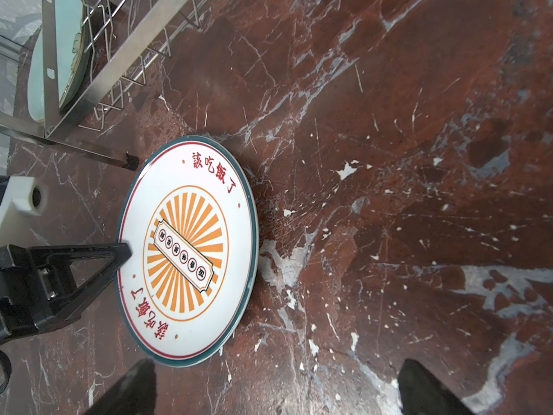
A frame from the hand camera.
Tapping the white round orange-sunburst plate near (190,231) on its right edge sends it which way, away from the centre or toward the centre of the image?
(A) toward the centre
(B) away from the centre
(B) away from the centre
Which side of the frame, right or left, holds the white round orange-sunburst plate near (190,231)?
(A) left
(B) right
(A) left
